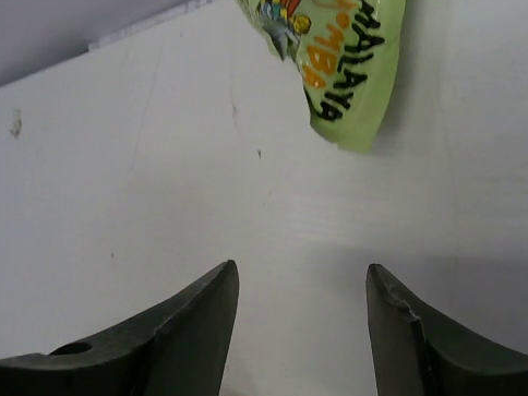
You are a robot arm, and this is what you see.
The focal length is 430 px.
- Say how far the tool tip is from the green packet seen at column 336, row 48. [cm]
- 9.0 cm
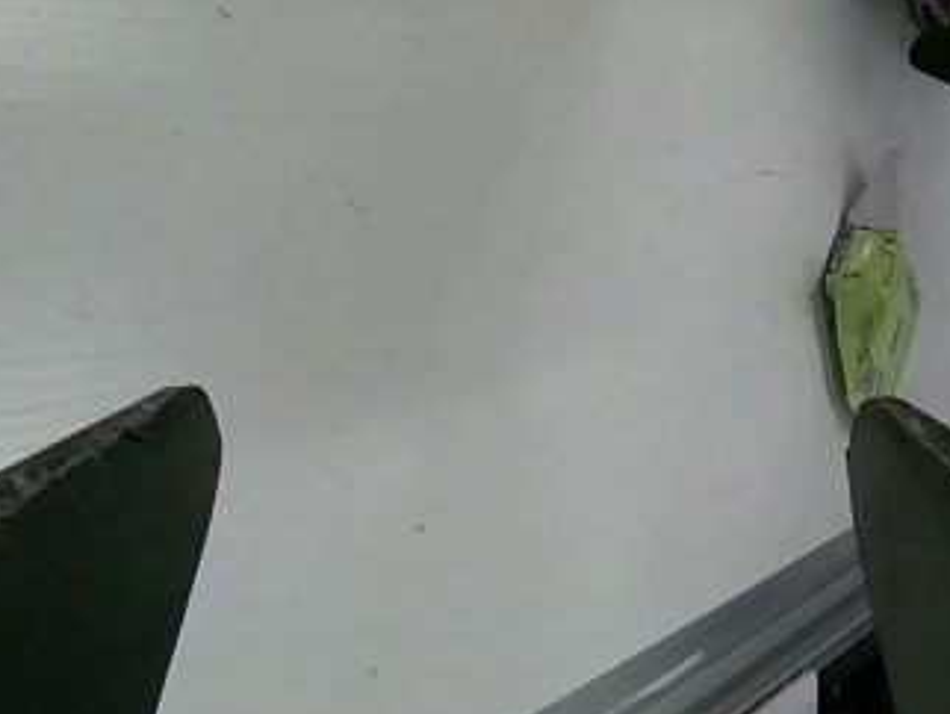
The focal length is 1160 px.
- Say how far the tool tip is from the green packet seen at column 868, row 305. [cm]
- 35.6 cm
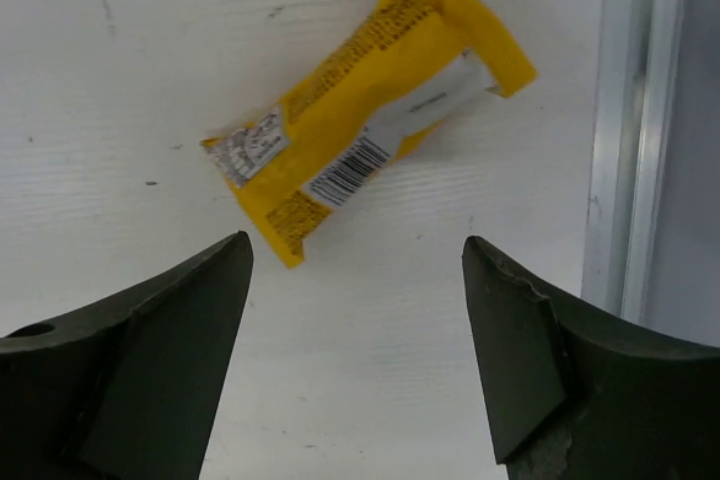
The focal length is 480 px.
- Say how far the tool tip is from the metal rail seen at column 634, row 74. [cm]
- 14.0 cm
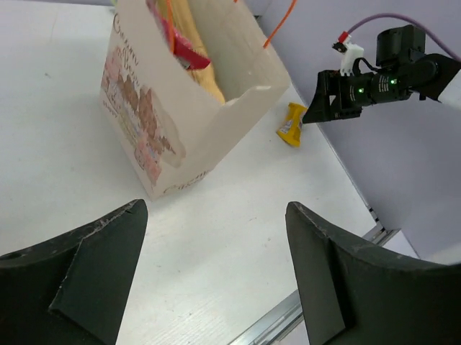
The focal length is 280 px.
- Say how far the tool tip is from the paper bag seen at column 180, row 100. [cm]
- 17.1 cm
